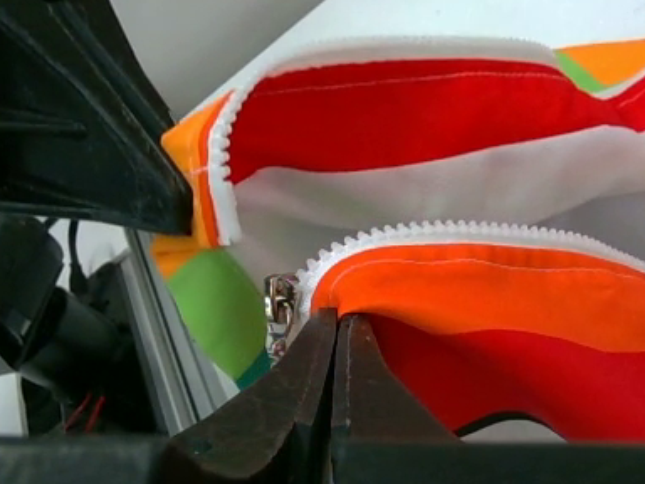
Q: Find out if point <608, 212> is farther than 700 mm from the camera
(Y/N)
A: N.
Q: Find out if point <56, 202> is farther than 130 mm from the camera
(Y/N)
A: Y.
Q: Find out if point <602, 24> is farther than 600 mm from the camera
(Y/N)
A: N.
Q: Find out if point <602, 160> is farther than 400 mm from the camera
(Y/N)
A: N.
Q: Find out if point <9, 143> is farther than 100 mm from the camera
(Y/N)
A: Y.
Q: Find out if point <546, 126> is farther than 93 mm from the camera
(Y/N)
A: Y.
